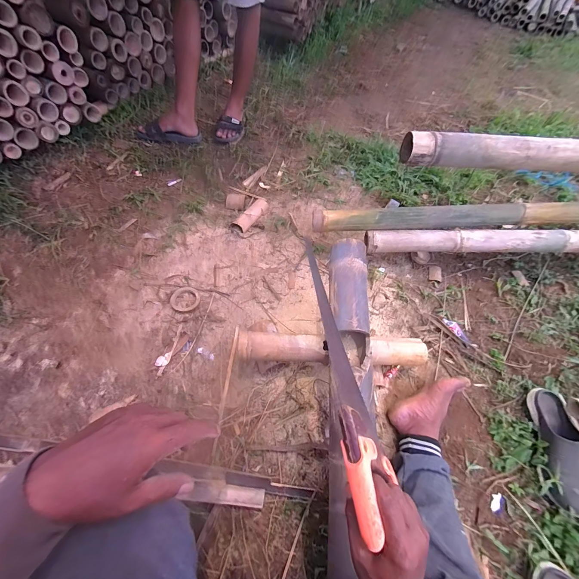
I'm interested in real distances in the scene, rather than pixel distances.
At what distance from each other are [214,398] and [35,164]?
1191mm

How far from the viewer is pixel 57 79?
1.045m

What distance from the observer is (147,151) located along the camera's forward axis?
121.9cm

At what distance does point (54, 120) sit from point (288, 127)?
3.290 ft

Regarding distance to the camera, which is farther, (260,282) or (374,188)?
(374,188)

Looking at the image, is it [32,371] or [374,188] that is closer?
[32,371]

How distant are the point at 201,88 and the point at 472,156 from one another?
1.553 metres

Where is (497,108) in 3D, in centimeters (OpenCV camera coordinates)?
(140.7, -122.9, 184.6)

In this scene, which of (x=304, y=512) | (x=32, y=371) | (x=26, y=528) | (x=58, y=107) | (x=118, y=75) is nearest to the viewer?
(x=26, y=528)

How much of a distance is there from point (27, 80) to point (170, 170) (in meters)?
0.541

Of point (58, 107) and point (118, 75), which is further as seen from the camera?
point (118, 75)

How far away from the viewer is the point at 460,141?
0.728 m

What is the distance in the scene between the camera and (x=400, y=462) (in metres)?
0.606

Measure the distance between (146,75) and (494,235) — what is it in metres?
1.787

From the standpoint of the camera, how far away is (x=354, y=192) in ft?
4.062

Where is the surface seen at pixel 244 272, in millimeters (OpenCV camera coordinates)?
(-153, -59, 916)

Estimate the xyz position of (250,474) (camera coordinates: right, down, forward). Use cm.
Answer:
(-8.5, 40.7, 59.8)

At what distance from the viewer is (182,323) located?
0.787 meters

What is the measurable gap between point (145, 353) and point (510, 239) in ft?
3.847

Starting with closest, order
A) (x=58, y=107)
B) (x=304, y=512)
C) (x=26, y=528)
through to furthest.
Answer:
(x=26, y=528), (x=304, y=512), (x=58, y=107)

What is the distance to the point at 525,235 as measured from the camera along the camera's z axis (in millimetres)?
890

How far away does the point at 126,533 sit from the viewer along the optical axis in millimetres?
267

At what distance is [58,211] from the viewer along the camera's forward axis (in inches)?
37.35
